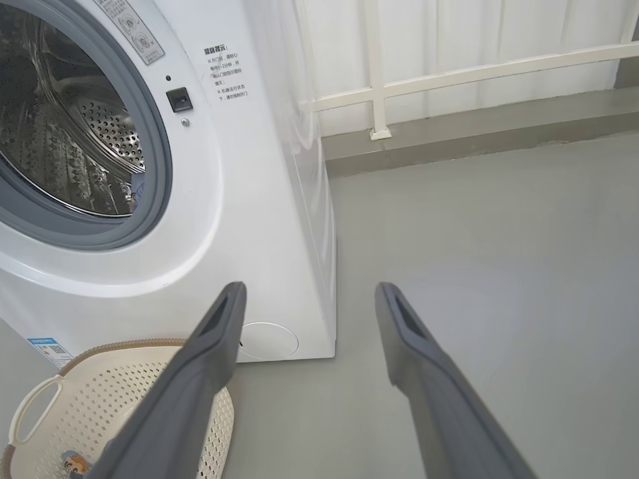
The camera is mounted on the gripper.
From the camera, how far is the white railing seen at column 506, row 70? approximately 100.1 cm
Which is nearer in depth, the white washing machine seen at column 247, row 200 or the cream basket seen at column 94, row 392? the white washing machine
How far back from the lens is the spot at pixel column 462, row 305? approximately 60.5 cm
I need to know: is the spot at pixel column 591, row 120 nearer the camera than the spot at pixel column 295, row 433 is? no
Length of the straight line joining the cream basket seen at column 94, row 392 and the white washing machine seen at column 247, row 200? approximately 43.4 cm
